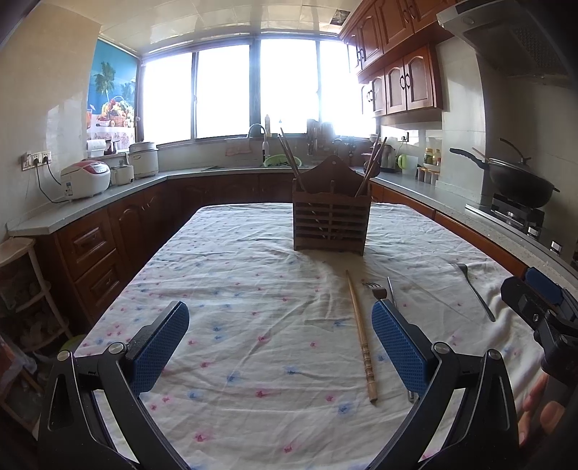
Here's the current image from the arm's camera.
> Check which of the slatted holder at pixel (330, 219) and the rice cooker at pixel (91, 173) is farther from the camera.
rice cooker
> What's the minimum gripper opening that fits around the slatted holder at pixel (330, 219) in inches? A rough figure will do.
6
